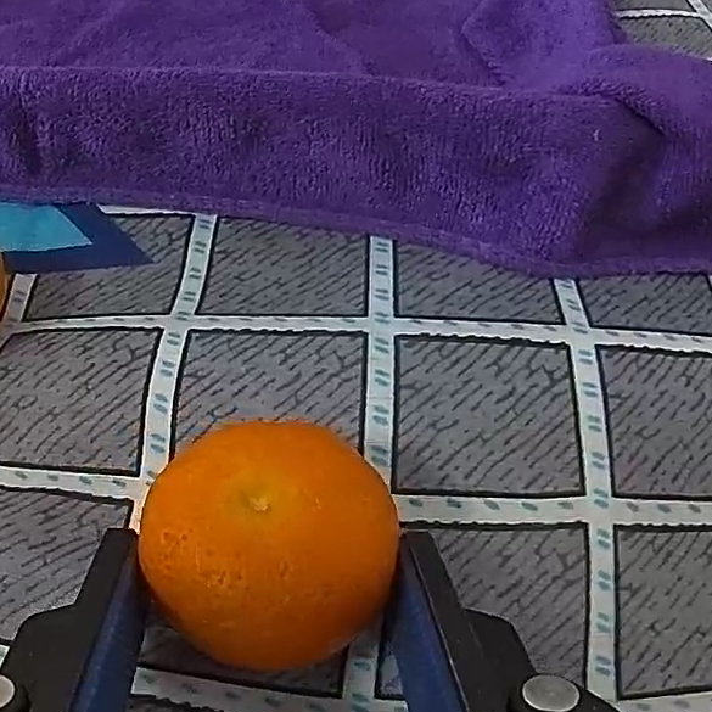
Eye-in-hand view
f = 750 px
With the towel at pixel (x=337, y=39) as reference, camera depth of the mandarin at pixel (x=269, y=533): closer.
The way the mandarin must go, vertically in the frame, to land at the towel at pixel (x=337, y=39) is up.
